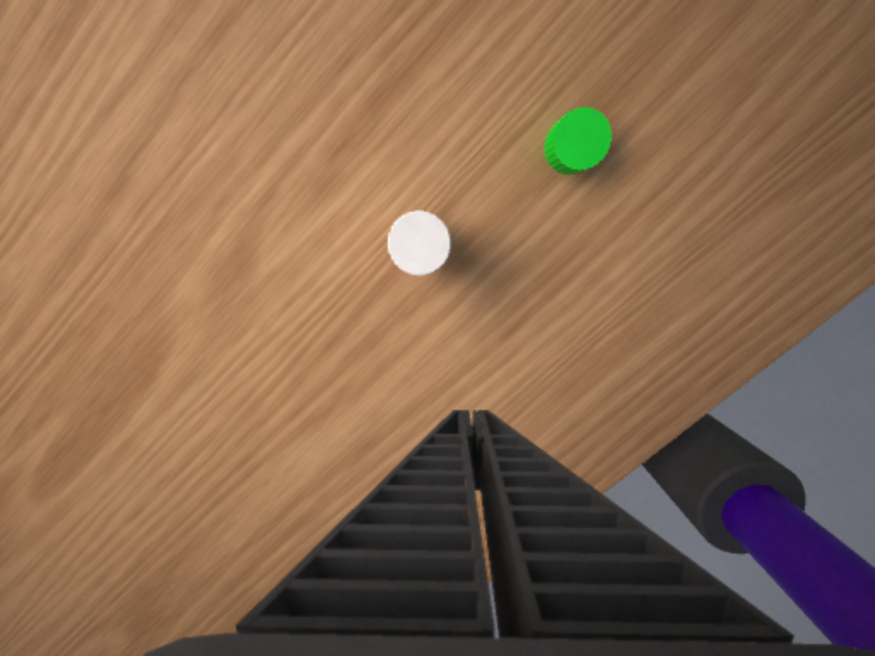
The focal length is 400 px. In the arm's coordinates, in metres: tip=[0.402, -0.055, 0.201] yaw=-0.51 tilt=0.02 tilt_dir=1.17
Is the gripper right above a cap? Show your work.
Cap: at (578, 140)
Spot straight below the gripper: (453, 312)
Error right in the image ≈ 0.079 m
Error up in the image ≈ 0.121 m
Image right, in the arm's axes = (cos(yaw), sin(yaw)) = (cos(-0.51), sin(-0.51)) = (0.873, -0.488)
Image up, in the arm's axes = (-sin(yaw), cos(yaw)) = (0.488, 0.873)
Move = error right × image right + error up × image up = 0.079 × (0.873, -0.488) + 0.121 × (0.488, 0.873) = (0.128, 0.067) m
New position = tip + move = (0.402, -0.055) + (0.128, 0.067) = (0.530, 0.012) m
Length of the move = √(0.128² + 0.067²) = 0.144 m
Lined up (within 0.02 m)? 0.144 ≥ 0.02, so no
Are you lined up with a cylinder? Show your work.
Cylinder: at (419, 243)
Spot straight below the gripper: (453, 312)
Error right in the image ≈ -0.023 m
Error up in the image ≈ 0.056 m
Image right, in the arm's axes = (cos(yaw), sin(yaw)) = (cos(-0.51), sin(-0.51)) = (0.873, -0.488)
Image up, in the arm's axes = (-sin(yaw), cos(yaw)) = (0.488, 0.873)
Move = error right × image right + error up × image up = -0.023 × (0.873, -0.488) + 0.056 × (0.488, 0.873) = (0.007, 0.060) m
New position = tip + move = (0.402, -0.055) + (0.007, 0.060) = (0.409, 0.005) m
Length of the move = √(0.007² + 0.060²) = 0.060 m
Lined up (within 0.02 m)? 0.060 ≥ 0.02, so no
